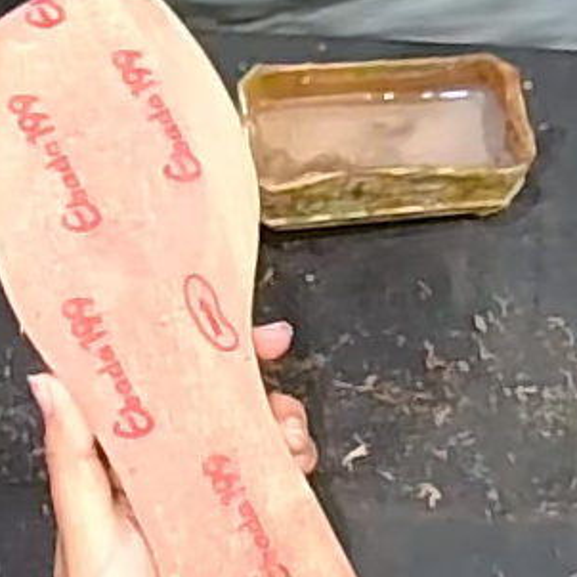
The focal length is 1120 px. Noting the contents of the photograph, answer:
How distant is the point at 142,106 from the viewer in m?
0.361

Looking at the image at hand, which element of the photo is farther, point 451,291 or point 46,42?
point 451,291

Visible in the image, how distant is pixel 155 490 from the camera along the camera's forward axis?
13.66 inches

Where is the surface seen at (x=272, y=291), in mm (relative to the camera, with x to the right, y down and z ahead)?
(-8, 1, 518)

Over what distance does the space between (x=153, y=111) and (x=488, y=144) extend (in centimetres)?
21.0

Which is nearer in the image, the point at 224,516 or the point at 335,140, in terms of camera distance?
the point at 224,516

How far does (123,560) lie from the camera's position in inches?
13.38

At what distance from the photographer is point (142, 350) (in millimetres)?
350

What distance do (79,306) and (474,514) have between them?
202 mm

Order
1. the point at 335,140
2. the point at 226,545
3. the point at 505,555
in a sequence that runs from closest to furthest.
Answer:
the point at 226,545 → the point at 505,555 → the point at 335,140

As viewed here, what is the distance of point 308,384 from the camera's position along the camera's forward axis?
1.664 ft

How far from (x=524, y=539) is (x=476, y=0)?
0.473 metres

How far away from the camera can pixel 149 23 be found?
14.53 inches

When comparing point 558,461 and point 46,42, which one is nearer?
point 46,42

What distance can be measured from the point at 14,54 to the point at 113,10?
36mm

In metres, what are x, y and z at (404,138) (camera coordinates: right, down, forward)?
(0.054, -0.070, 0.523)

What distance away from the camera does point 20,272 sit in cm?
34.3

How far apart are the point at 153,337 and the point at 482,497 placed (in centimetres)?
18.5

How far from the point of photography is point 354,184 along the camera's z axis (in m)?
0.480

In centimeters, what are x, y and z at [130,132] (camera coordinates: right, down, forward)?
(-5.1, -5.0, 35.9)

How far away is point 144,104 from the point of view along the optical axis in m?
0.361

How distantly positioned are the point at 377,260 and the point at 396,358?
4.6cm

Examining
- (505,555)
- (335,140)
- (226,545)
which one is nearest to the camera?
(226,545)
